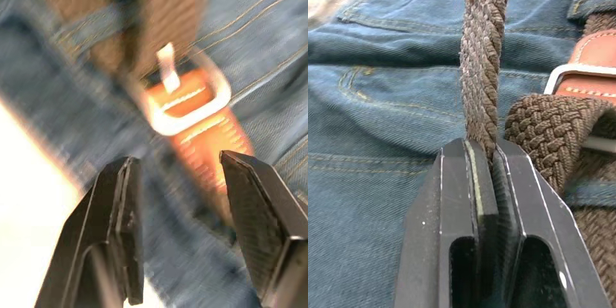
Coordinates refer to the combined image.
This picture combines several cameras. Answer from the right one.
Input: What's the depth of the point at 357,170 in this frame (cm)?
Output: 15.7 cm
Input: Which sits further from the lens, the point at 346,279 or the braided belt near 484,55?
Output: the point at 346,279
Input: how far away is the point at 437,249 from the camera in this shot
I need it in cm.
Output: 5.6 cm
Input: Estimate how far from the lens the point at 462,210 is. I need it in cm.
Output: 6.2 cm
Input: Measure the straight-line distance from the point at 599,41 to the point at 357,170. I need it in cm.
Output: 15.0 cm
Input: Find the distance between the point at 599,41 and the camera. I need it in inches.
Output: 6.3 in
